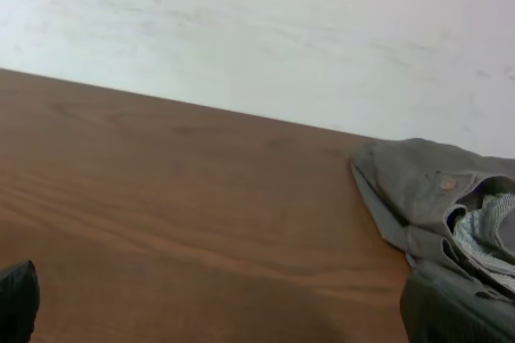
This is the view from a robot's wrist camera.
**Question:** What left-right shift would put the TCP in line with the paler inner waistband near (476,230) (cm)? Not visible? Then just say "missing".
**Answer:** 24.7 centimeters to the right.

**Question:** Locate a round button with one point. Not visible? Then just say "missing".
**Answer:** (447,184)

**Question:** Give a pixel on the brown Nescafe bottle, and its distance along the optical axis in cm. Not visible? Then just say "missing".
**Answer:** missing

